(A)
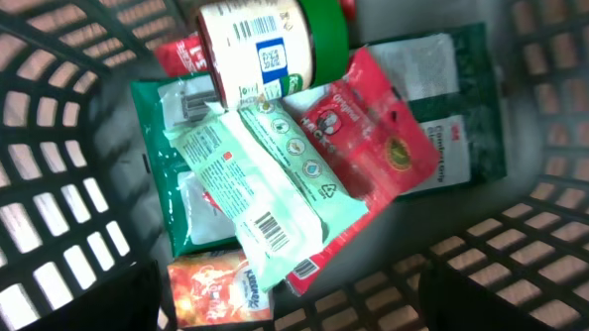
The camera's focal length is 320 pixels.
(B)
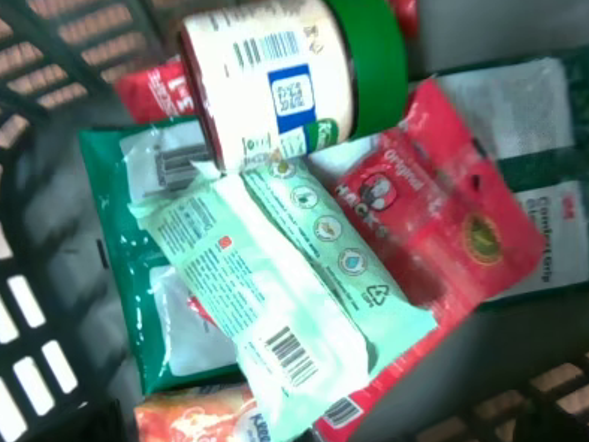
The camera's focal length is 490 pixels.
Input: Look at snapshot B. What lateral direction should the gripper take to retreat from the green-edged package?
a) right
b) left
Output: a
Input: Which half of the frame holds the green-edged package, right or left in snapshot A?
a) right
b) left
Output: b
